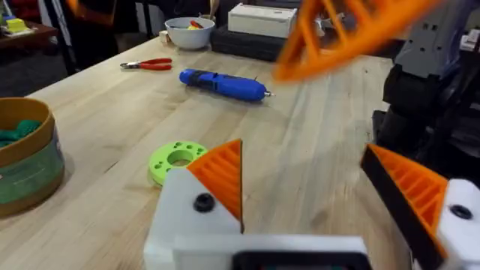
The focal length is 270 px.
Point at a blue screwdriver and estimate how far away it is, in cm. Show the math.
Position in the image: (226, 84)
Edge pixels: (222, 95), (227, 74)
Size in pixels = √((227 − 222)² + (95 − 74)²) = 22 px
Real size ≈ 4.5 cm
Depth = focal length × real size / size in pixels = 270 × 4.5 / 22 = 55.2 cm
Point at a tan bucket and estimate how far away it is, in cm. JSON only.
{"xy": [26, 153], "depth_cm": 30.4}
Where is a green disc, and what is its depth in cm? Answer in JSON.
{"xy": [176, 160], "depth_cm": 41.9}
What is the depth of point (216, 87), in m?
0.595
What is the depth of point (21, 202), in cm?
32.6
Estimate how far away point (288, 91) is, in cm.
64.5
